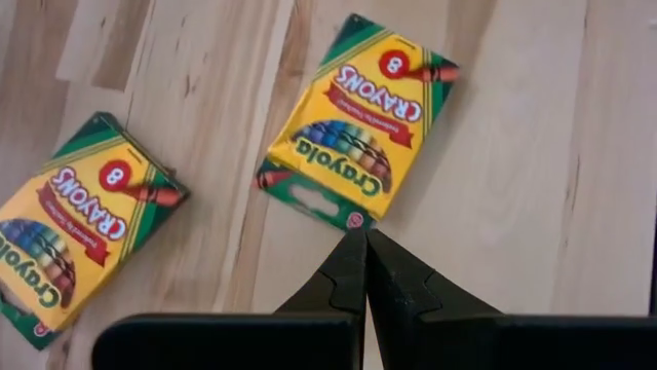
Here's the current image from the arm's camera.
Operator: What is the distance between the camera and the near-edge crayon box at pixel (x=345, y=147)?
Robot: 0.182 m
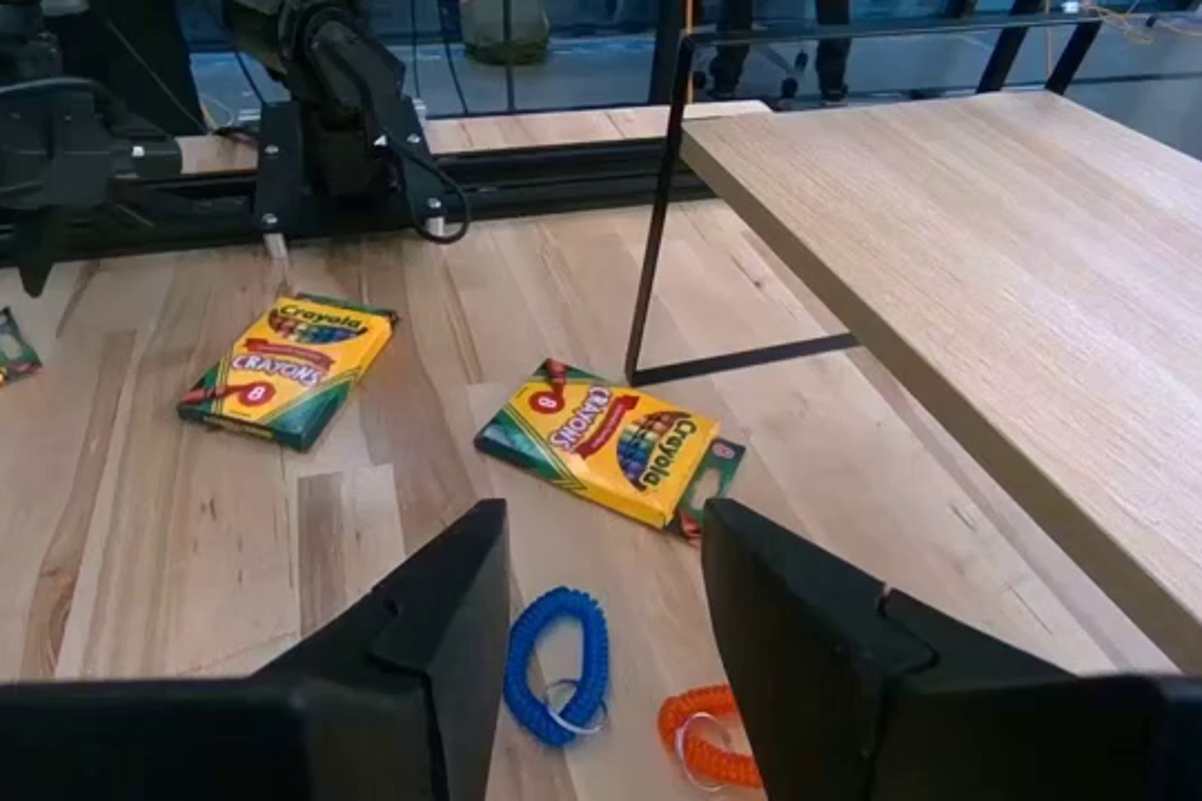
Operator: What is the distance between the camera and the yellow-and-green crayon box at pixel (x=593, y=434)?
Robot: 0.348 m
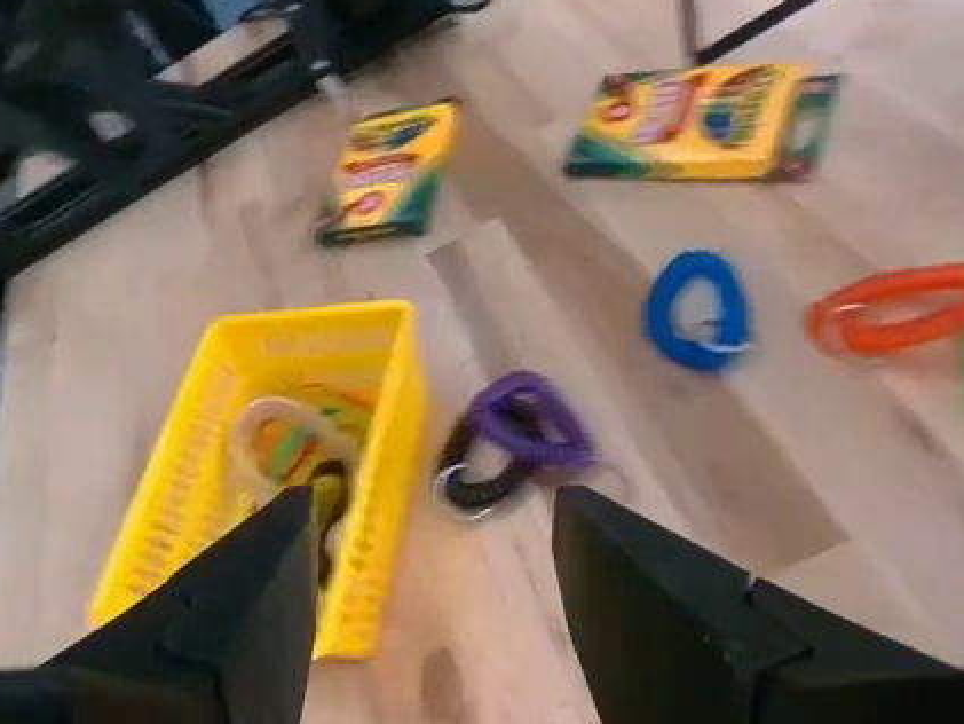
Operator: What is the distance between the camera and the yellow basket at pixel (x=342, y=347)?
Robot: 0.346 m
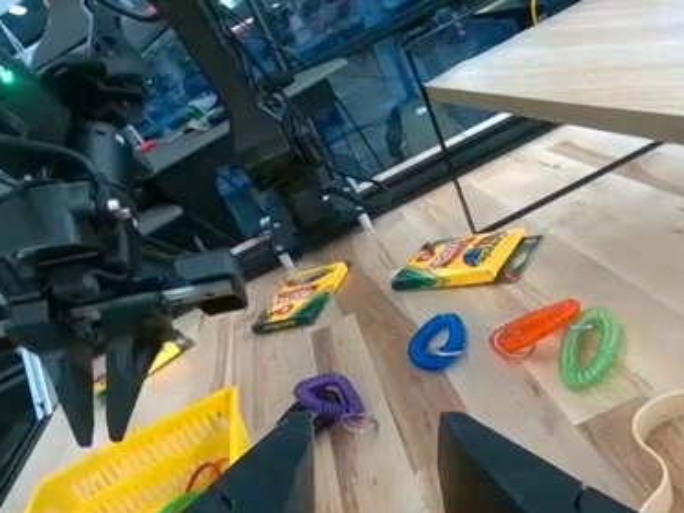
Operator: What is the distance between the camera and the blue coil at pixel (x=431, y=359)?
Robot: 0.406 m
